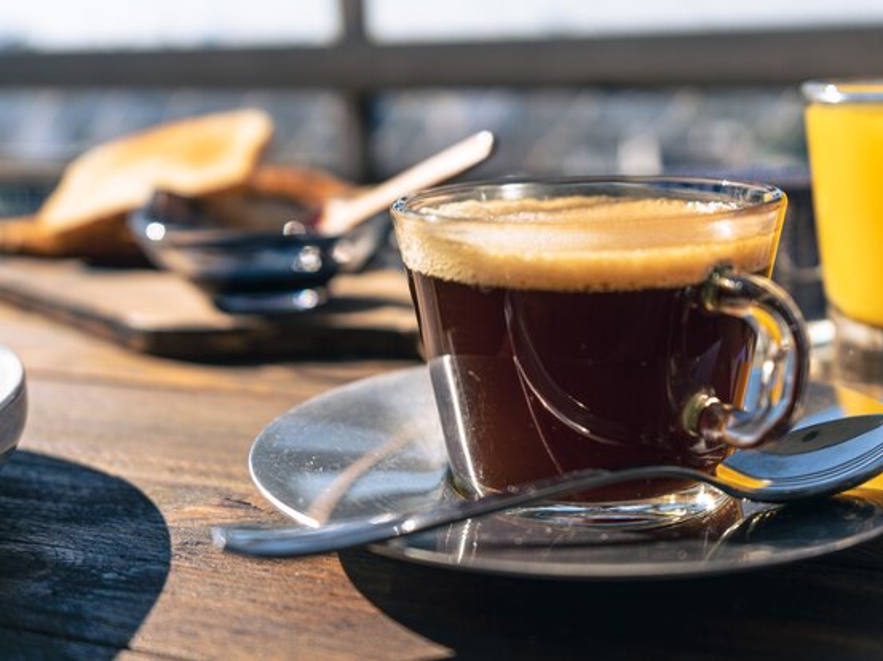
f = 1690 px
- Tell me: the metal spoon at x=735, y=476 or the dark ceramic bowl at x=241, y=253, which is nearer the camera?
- The metal spoon.
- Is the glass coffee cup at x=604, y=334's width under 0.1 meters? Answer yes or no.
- Yes.
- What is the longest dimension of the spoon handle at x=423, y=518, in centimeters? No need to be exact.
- 9 centimeters.
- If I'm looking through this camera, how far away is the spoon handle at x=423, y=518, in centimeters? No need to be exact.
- 30 centimeters.
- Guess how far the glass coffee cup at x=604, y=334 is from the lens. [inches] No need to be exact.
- 13 inches.
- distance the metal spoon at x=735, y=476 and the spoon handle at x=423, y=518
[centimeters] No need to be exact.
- 7 centimeters.
